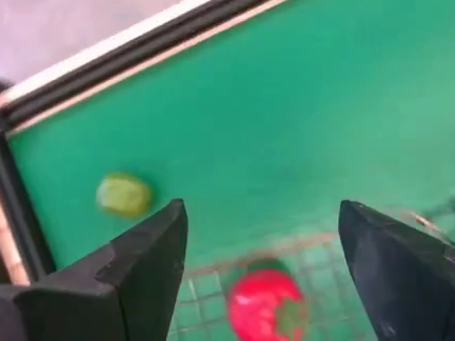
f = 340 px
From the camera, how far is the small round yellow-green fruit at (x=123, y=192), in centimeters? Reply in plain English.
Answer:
The range from the camera to the small round yellow-green fruit at (x=123, y=192) is 32.4 cm.
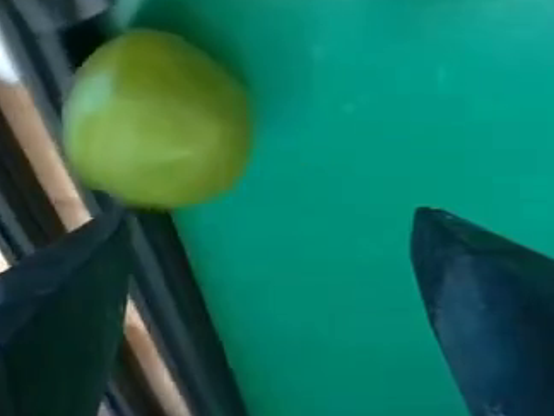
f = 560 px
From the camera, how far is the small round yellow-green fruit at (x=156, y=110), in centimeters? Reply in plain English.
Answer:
The range from the camera to the small round yellow-green fruit at (x=156, y=110) is 13.6 cm.
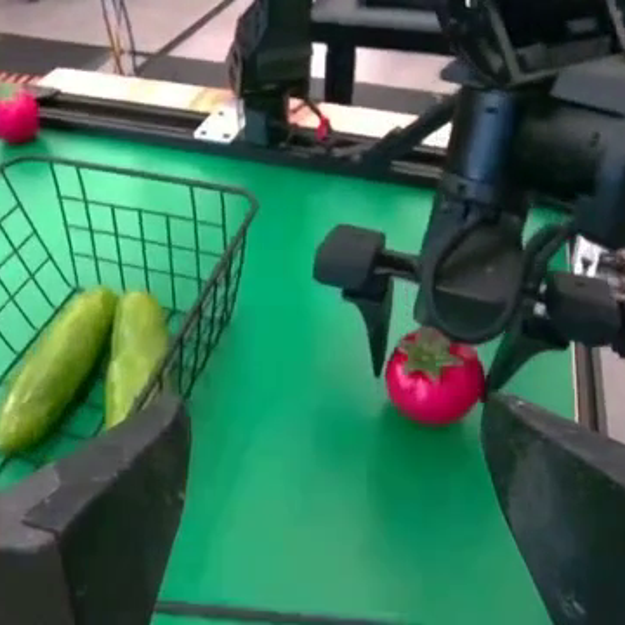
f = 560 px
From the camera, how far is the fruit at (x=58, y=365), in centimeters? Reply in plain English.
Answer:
The range from the camera to the fruit at (x=58, y=365) is 41.4 cm.
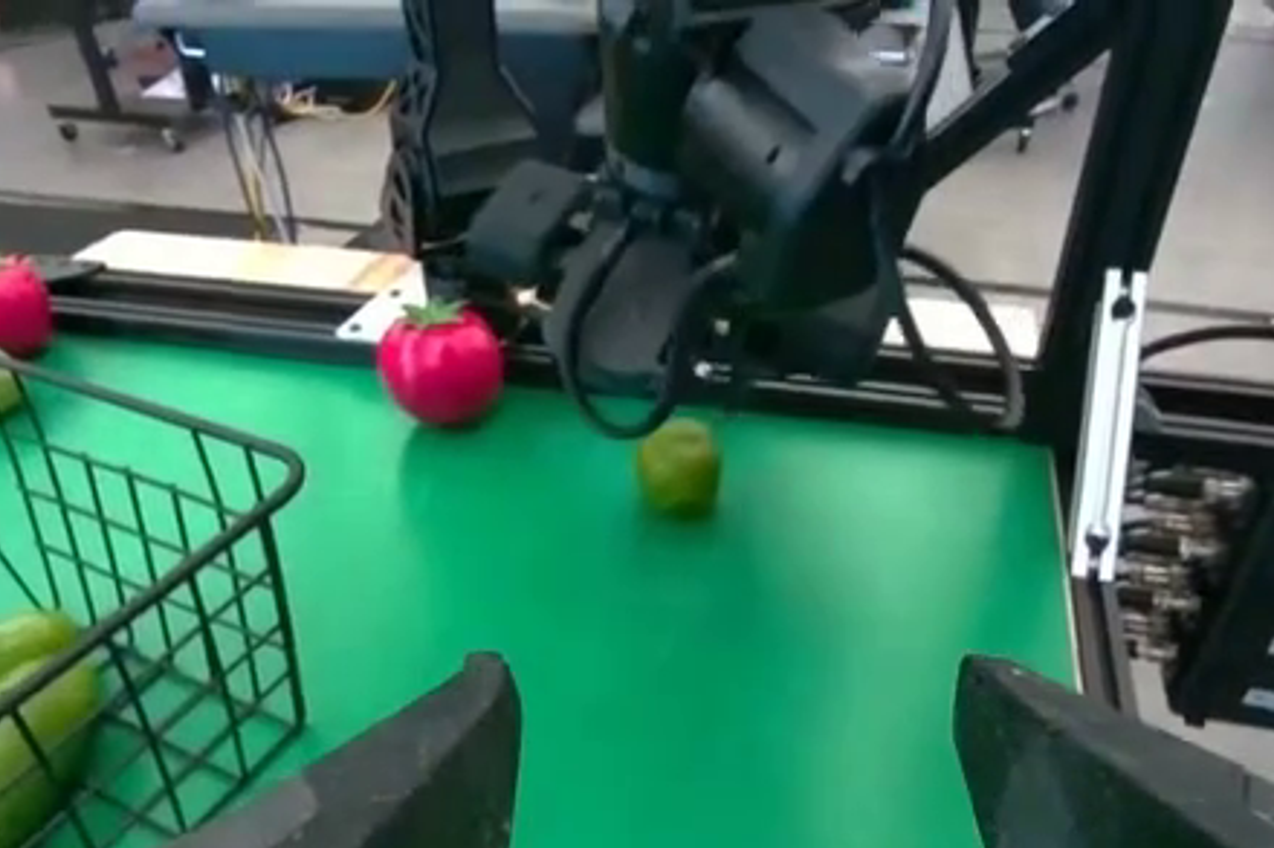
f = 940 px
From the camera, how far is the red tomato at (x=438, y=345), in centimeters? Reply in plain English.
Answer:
The range from the camera to the red tomato at (x=438, y=345) is 52.4 cm.
